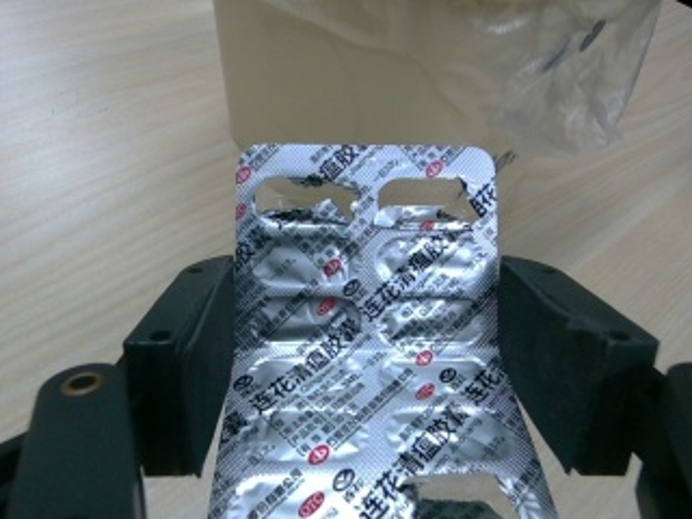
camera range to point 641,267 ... 259 millimetres
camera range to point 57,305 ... 198 millimetres
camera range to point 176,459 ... 69 millimetres
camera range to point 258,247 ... 87 millimetres
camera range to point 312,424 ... 78 millimetres
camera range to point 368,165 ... 87 millimetres
